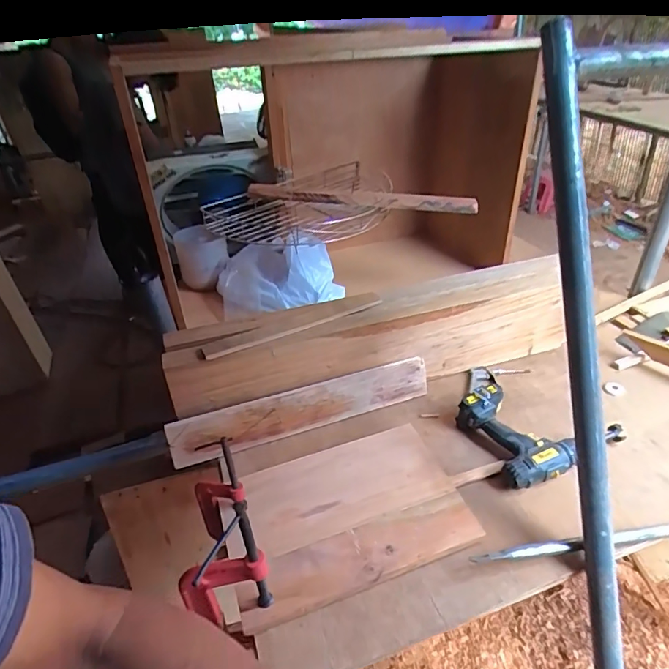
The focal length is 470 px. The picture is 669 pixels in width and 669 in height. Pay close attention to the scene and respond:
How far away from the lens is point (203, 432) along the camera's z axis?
35.63 inches

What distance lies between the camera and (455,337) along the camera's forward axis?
3.393ft

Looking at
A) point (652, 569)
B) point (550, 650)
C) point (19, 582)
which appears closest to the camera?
point (19, 582)

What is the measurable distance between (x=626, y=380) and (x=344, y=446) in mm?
665

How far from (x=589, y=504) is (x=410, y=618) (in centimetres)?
31.3

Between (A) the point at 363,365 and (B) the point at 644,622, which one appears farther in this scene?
(B) the point at 644,622

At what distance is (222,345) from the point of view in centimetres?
87.7

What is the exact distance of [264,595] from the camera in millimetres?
685

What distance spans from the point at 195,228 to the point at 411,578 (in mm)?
1056

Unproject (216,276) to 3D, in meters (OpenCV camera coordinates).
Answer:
(-0.362, -0.178, 1.439)

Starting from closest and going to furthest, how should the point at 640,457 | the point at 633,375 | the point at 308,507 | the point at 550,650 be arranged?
the point at 308,507, the point at 640,457, the point at 633,375, the point at 550,650

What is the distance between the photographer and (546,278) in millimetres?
1041

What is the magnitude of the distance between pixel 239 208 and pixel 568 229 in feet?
2.658

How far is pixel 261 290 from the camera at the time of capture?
4.182ft

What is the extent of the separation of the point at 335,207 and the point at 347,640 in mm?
932

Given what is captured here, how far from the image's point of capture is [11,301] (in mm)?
2260

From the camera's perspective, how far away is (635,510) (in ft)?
2.553

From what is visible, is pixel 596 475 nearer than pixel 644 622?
Yes

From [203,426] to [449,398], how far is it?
1.694ft

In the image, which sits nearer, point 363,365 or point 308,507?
point 308,507

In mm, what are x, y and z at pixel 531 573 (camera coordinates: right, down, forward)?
(298, 363, 712)

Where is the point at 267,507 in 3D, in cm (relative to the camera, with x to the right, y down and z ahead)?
(-11.4, 29.5, 79.9)

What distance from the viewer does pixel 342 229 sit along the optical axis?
1185 mm
